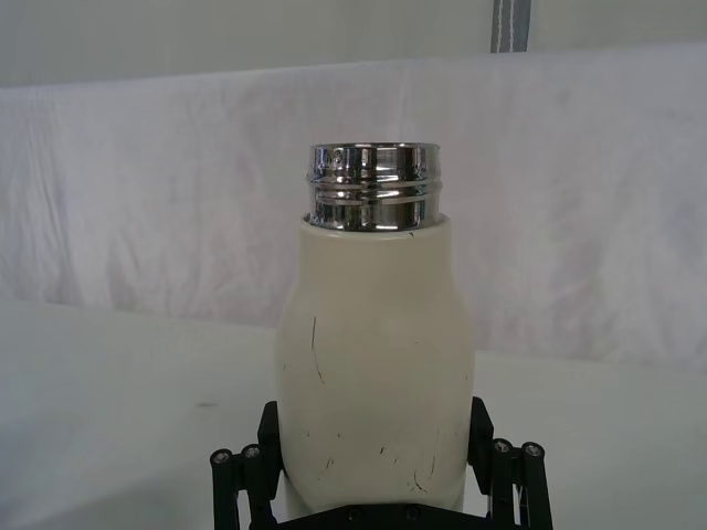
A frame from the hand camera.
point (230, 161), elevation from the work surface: 19.7 centimeters
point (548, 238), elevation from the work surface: 11.1 centimeters
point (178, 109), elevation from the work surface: 26.4 centimeters
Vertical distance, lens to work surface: 22.8 centimeters
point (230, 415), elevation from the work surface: 0.0 centimeters
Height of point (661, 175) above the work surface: 17.9 centimeters
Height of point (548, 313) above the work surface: 2.4 centimeters
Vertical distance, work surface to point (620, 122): 23.0 centimeters
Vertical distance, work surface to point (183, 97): 27.7 centimeters
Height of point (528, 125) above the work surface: 23.0 centimeters
